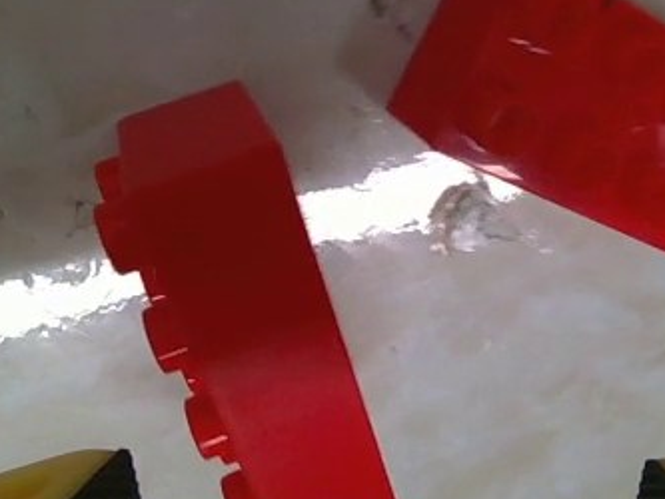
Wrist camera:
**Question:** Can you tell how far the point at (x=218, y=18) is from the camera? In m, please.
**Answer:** approx. 0.114 meters

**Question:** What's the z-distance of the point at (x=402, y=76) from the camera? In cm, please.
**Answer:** approx. 12.5 centimeters

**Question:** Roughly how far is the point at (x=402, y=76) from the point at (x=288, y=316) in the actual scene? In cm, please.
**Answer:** approx. 4.6 centimeters

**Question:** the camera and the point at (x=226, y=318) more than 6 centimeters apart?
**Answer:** yes

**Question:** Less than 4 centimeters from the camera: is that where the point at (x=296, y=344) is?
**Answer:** no

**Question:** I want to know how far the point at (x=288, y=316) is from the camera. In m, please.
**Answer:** approx. 0.101 meters

